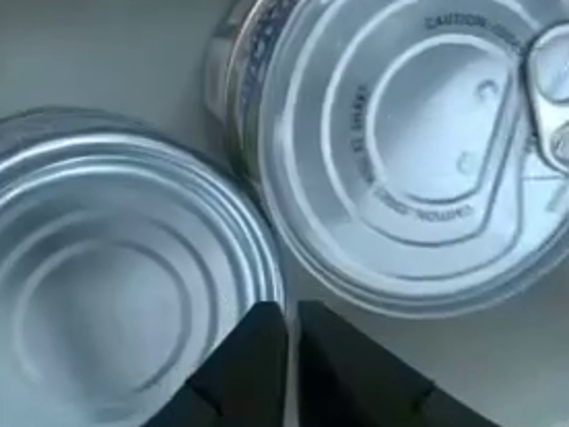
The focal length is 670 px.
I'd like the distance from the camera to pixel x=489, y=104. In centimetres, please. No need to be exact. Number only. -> 15
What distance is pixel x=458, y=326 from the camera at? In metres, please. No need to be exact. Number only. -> 0.18
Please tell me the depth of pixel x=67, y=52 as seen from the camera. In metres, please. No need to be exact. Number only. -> 0.18
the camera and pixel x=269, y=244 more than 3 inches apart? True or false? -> True.
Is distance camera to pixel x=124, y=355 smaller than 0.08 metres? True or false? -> False.
